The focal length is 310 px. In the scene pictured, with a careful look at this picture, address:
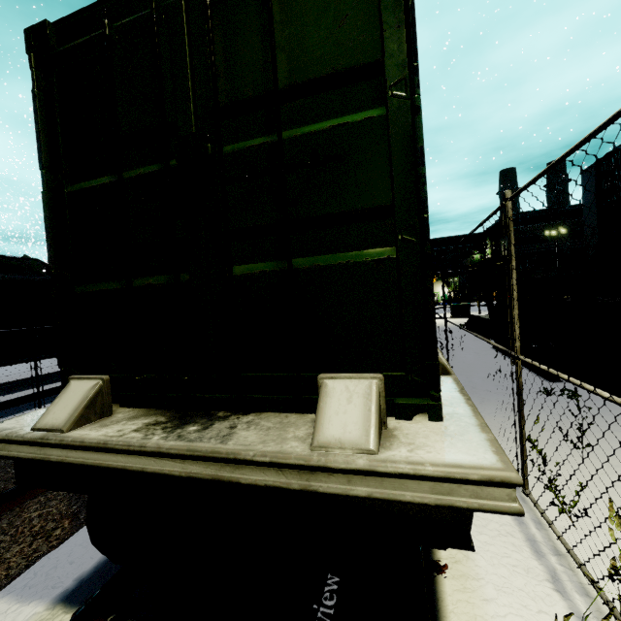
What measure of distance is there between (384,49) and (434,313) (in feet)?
4.32

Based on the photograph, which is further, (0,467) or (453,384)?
(0,467)

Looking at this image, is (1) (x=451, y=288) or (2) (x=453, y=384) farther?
(1) (x=451, y=288)

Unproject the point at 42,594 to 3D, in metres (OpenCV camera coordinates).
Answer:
(-2.05, 2.17, 2.38)

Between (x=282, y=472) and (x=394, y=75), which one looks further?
(x=394, y=75)

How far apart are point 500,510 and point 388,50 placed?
2.01 meters

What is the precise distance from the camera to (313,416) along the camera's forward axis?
1673mm

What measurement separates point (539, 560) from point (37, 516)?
4815 mm

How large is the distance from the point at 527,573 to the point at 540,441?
9.06ft

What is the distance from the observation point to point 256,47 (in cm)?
173

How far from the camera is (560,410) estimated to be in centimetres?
543

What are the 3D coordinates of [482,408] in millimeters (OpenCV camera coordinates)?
(3205, 1833, 5777)

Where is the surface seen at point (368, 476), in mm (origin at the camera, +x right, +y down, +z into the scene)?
(218, 630, 1175)

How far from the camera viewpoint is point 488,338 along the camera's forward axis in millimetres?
13531

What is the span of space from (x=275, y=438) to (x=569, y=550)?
8.87 feet

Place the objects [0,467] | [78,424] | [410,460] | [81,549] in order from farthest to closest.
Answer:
1. [0,467]
2. [81,549]
3. [78,424]
4. [410,460]

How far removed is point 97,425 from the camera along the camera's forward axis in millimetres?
1798

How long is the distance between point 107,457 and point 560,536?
11.1 feet

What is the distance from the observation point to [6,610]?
90.4 inches

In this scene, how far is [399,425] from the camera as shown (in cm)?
148

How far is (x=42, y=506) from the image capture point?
3.51 metres

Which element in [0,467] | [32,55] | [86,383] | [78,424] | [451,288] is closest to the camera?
[78,424]

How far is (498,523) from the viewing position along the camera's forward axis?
2.74 m
